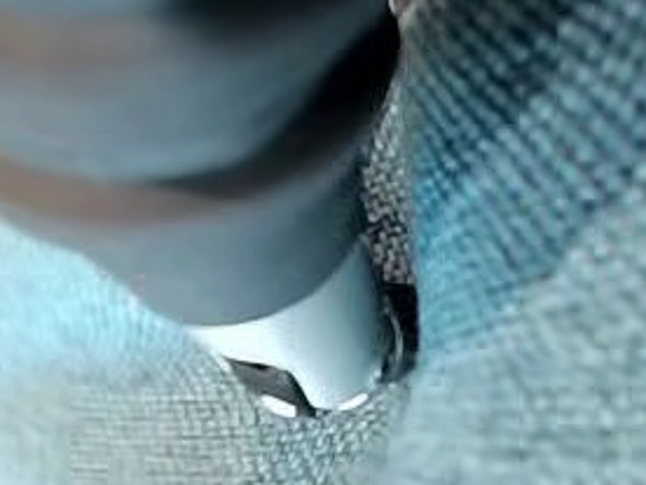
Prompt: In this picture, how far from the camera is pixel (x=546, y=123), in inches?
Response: Estimated at 3 in.

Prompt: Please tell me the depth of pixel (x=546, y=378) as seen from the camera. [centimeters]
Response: That's 8 cm.

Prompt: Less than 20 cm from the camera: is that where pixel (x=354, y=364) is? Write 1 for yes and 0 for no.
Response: 1

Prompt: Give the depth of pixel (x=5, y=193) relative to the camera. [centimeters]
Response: It's about 7 cm away.

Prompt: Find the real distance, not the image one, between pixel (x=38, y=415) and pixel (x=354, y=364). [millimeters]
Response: About 85 mm.

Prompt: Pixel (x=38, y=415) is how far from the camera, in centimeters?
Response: Depth: 15 cm.

